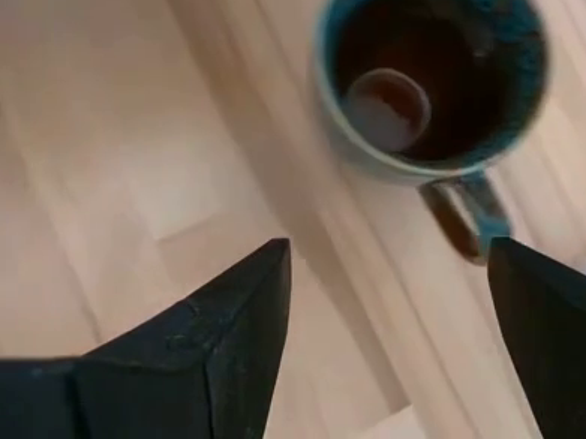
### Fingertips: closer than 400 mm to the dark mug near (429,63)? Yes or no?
yes

